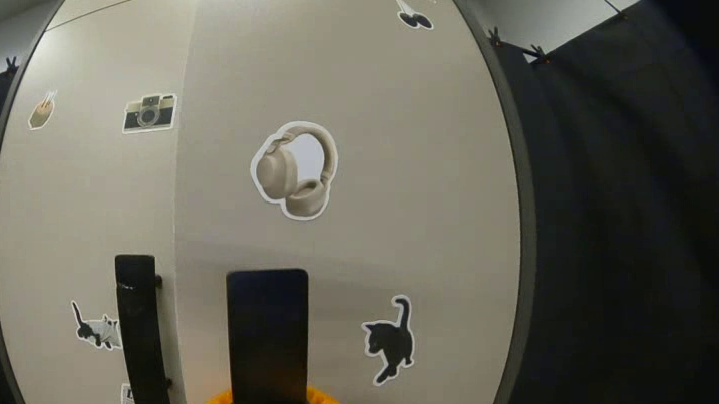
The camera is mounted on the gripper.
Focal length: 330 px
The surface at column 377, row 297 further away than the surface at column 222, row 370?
yes
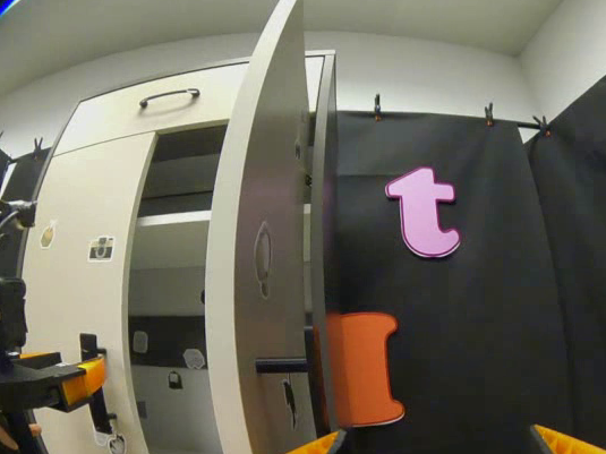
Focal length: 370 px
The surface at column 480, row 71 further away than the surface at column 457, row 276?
yes
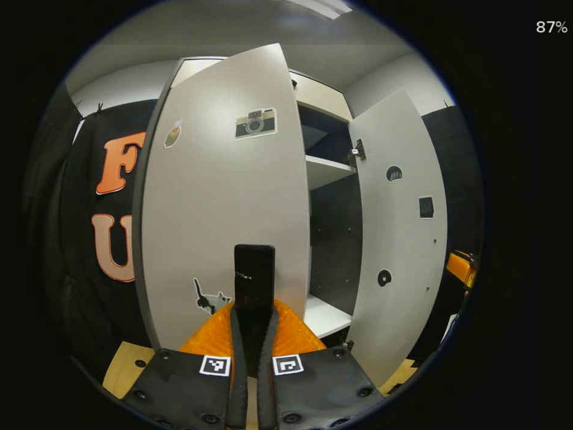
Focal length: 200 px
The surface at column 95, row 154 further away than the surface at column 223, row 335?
yes
